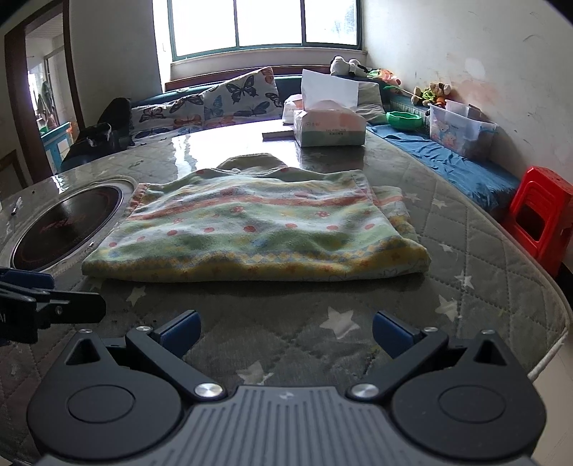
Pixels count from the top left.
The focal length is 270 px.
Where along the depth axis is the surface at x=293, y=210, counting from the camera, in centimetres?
25.2 cm

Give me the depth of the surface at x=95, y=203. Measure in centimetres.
36.0 cm

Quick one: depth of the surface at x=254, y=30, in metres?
2.083 m

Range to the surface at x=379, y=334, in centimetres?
11.9 cm

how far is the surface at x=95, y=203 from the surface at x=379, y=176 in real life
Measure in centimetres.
45.4 cm

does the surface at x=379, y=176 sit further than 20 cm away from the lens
Yes

